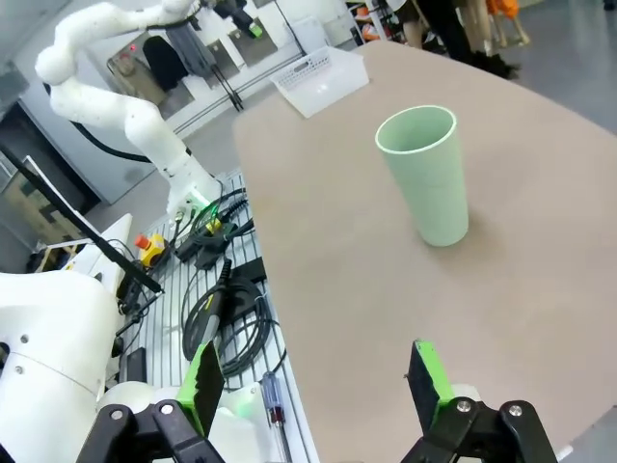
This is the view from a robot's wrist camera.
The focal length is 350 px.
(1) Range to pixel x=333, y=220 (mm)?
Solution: 553
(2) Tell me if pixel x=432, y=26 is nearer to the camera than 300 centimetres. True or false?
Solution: true
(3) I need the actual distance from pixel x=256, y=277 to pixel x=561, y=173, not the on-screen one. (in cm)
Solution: 61.4
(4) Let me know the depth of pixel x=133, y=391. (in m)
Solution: 0.365
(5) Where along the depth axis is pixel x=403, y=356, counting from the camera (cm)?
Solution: 35.8
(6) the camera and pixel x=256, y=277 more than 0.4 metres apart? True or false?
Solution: true
